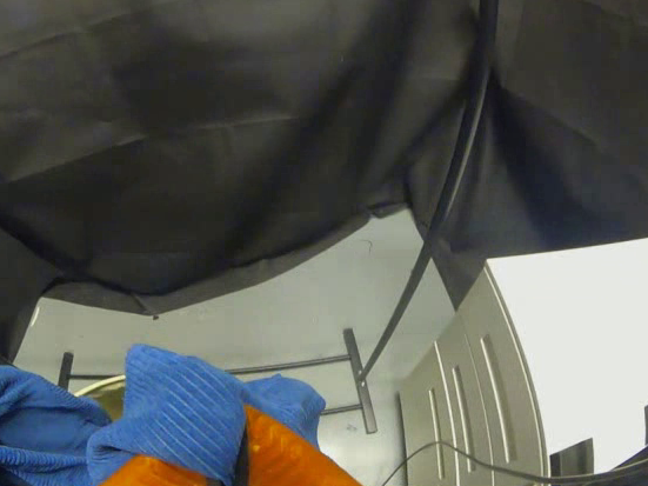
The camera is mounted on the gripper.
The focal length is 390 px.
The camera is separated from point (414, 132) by 103.2 cm.
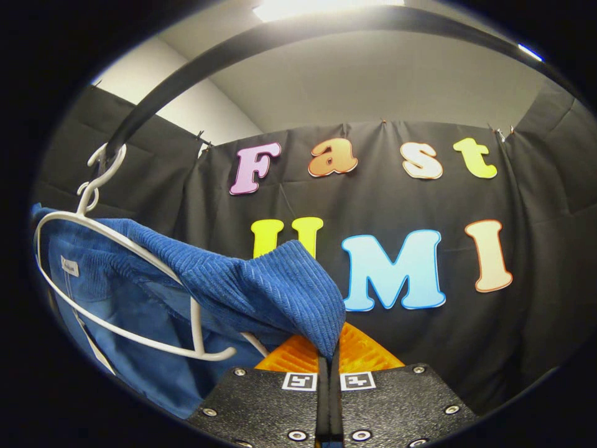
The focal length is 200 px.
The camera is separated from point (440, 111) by 164.2 cm.
